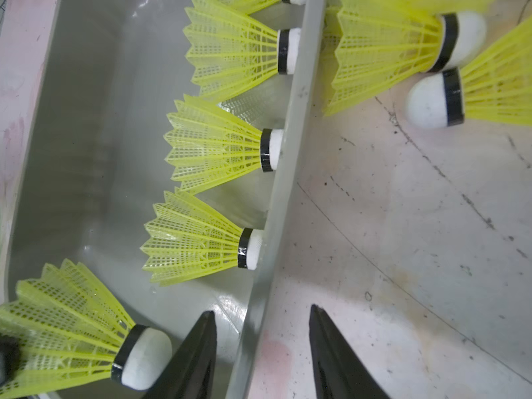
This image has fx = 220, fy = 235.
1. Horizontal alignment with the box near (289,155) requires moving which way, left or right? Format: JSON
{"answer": "right"}
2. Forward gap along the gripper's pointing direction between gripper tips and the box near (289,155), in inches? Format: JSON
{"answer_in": 1.3}
